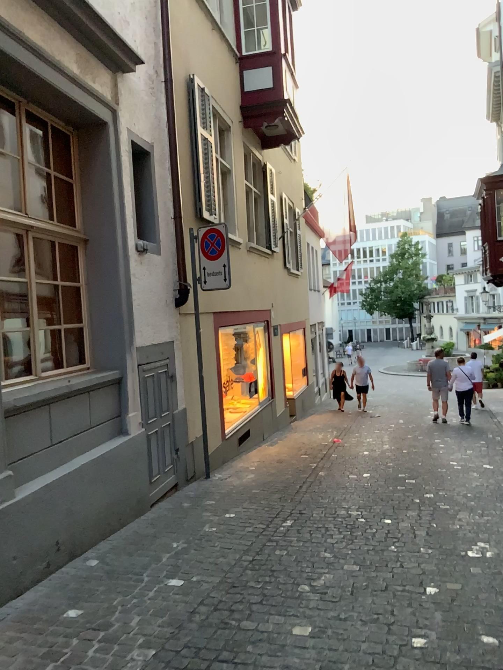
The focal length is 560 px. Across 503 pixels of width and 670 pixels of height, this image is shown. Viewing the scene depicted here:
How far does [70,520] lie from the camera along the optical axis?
410cm

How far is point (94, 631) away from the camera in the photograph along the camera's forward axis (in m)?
3.06

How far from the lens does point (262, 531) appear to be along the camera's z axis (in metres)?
4.69

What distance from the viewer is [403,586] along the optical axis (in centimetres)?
352

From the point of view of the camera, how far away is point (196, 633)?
3.02m

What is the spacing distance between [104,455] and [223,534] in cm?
118

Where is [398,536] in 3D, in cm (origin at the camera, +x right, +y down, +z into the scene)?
(117, 166, 444)

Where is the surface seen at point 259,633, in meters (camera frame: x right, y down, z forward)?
(0.05, 1.64, 2.99)

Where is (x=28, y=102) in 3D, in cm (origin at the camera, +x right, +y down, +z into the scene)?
(-181, -184, 457)

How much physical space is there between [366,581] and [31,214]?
12.5ft

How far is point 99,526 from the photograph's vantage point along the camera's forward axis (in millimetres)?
4527

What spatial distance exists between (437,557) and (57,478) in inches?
109

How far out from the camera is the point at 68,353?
16.2 ft

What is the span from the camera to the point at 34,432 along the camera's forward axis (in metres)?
3.88

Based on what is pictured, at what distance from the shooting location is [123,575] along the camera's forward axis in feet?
12.5
